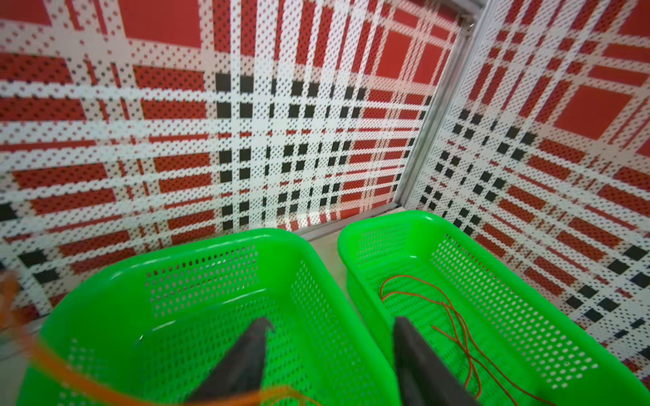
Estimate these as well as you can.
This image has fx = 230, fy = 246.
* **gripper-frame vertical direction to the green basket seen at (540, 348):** down
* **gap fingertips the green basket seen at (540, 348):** 43.3 centimeters
